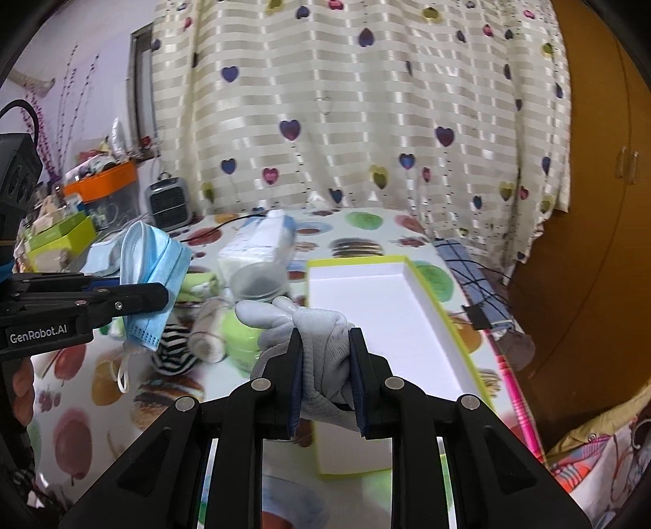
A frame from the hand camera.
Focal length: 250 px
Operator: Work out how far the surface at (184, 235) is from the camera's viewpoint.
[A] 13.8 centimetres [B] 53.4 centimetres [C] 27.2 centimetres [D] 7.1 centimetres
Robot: [B] 53.4 centimetres
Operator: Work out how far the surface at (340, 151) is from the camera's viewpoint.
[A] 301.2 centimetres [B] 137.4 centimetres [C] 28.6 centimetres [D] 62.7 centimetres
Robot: [D] 62.7 centimetres
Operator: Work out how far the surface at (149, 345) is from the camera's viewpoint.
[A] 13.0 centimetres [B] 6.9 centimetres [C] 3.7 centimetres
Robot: [A] 13.0 centimetres
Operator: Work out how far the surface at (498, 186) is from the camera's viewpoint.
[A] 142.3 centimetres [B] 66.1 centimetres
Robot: [B] 66.1 centimetres
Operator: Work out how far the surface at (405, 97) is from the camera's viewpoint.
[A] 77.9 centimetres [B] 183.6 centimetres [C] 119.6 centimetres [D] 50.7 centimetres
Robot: [D] 50.7 centimetres
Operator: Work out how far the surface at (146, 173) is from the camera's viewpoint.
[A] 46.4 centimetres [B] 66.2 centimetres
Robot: [B] 66.2 centimetres
